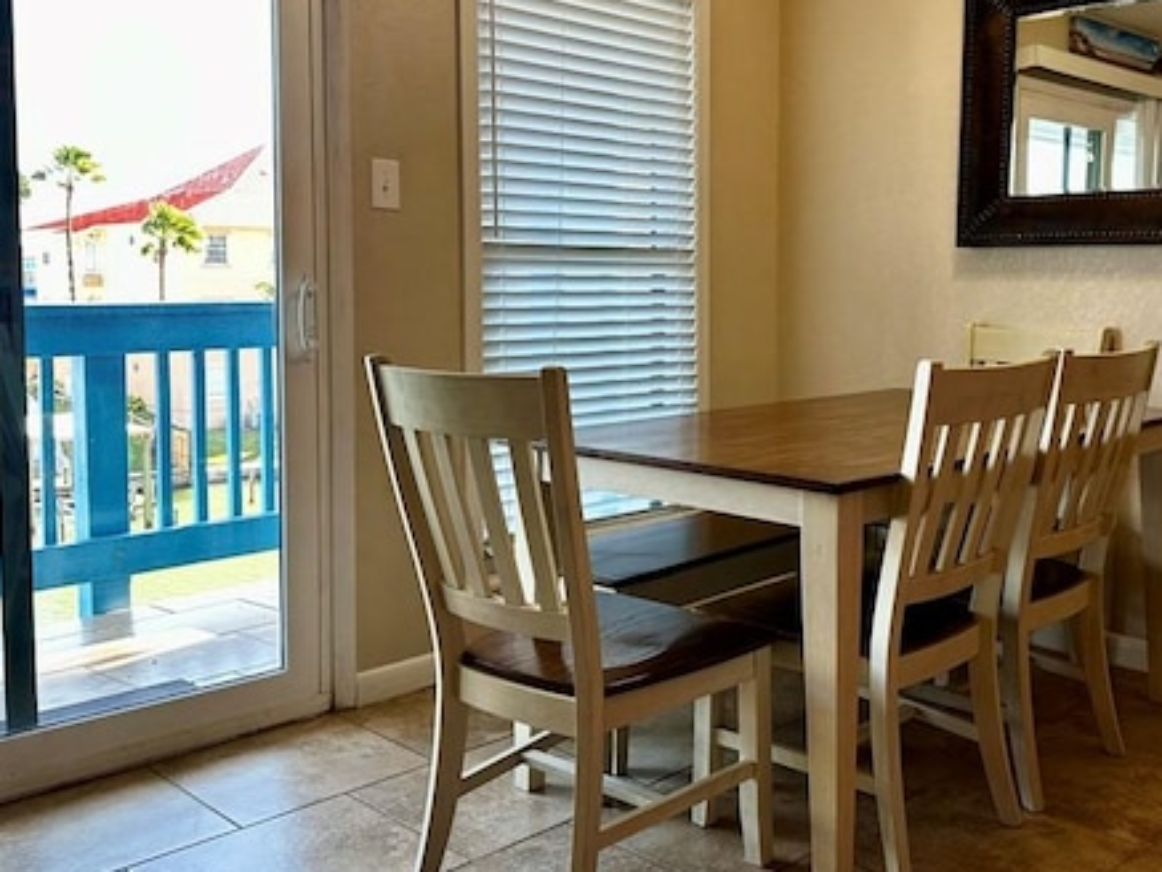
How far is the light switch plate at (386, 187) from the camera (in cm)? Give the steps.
Edge pixels: (385, 158), (386, 210)
Actual size: about 12.7 cm
Size in the image = sqrt((386 - 385)^2 + (210 - 158)^2) = 52 px
Focal length: about 1150 px
Distance from the camera = focal length * actual size / size in the image = 1150 * 12.7 / 52 = 280.9 cm
